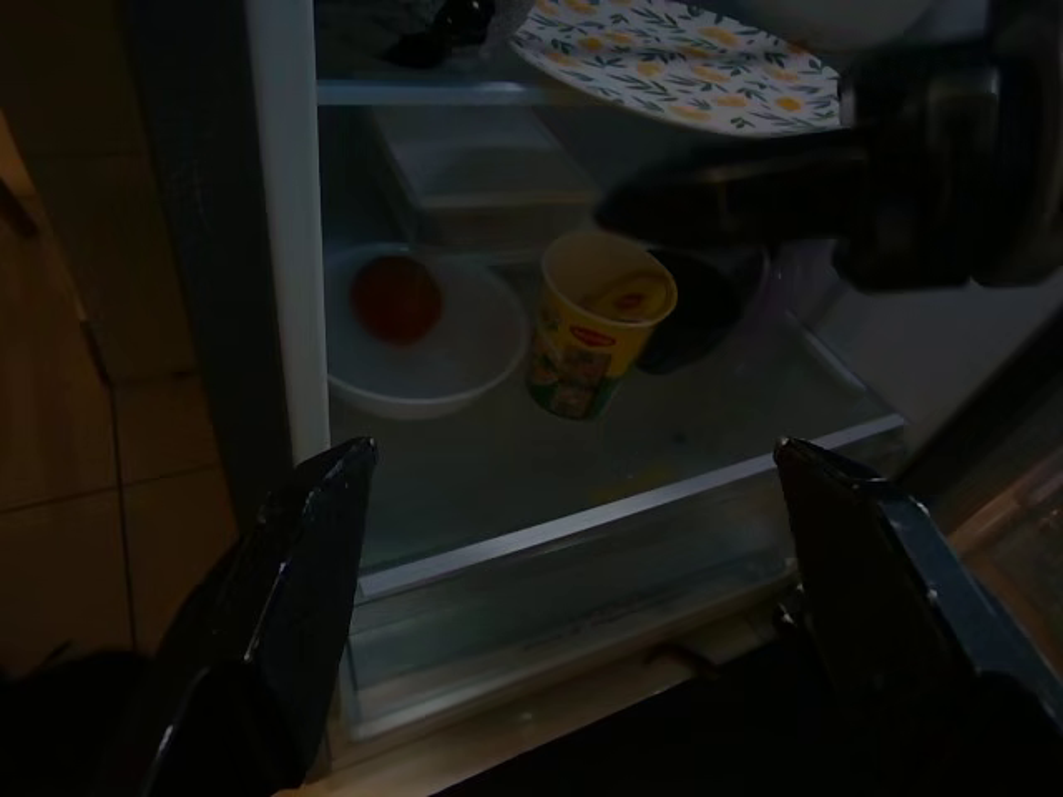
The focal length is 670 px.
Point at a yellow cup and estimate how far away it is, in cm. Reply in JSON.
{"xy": [585, 349], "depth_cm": 41.9}
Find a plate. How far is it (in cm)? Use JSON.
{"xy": [673, 62], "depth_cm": 36.1}
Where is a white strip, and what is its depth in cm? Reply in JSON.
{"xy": [429, 568], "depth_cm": 38.1}
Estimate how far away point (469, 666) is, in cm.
55.2
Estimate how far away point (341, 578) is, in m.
0.092
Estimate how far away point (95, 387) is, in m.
0.820
